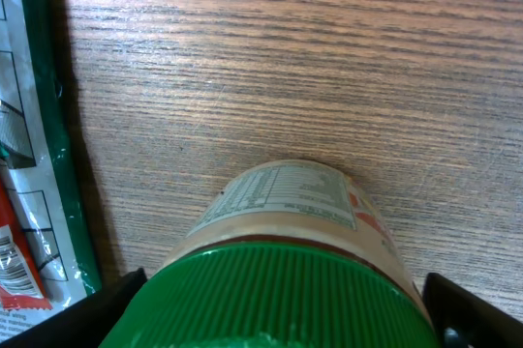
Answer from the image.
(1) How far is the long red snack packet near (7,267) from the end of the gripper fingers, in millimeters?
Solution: 105
